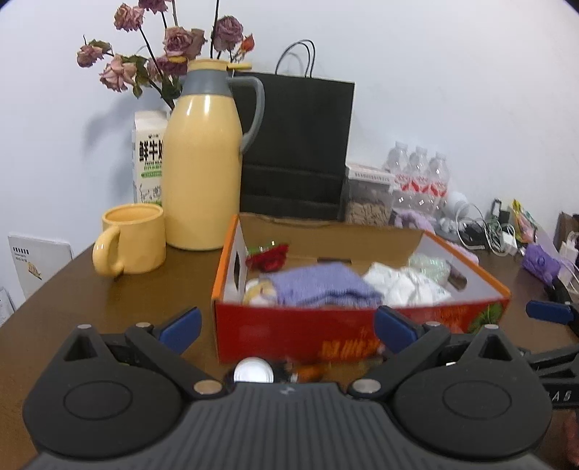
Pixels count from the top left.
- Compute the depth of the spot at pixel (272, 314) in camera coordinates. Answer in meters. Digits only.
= 0.197
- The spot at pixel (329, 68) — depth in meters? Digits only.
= 0.573
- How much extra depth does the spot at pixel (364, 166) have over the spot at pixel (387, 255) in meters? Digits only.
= 0.113
